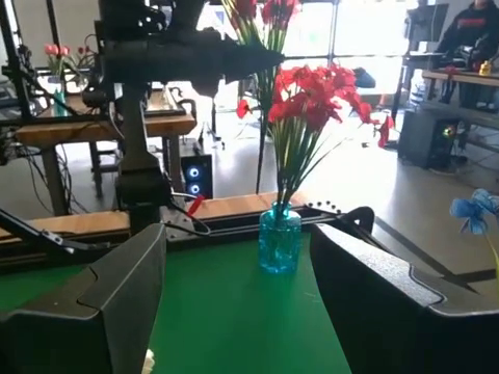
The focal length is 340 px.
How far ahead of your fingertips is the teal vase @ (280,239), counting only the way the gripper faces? ~34.3 cm
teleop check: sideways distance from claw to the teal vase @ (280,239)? 8.6 cm to the right
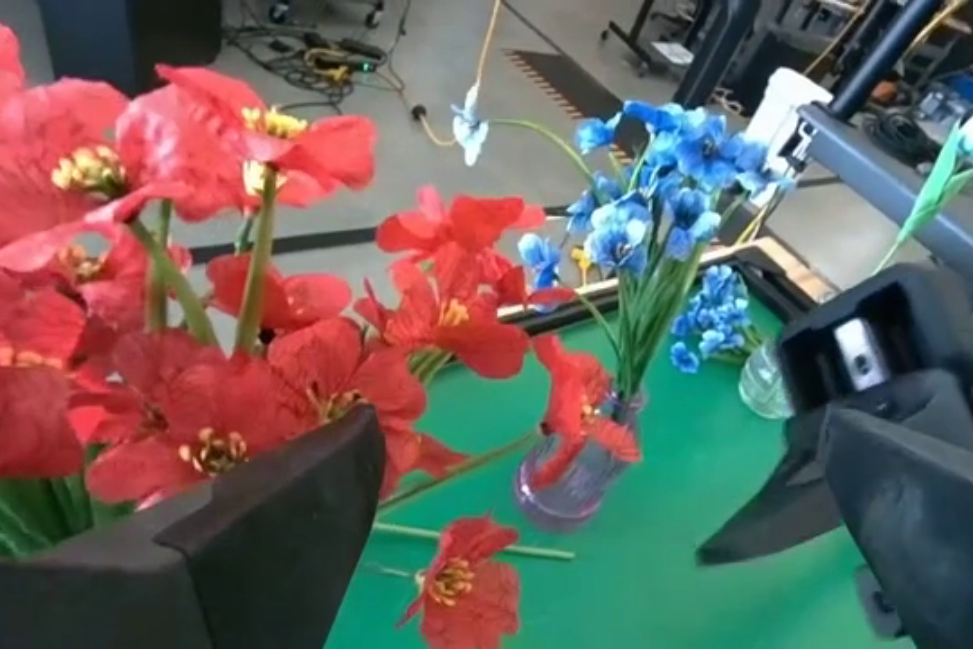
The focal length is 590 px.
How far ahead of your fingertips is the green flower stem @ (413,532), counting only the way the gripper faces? ~21.4 cm
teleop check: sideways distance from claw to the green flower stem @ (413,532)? 10.4 cm to the left
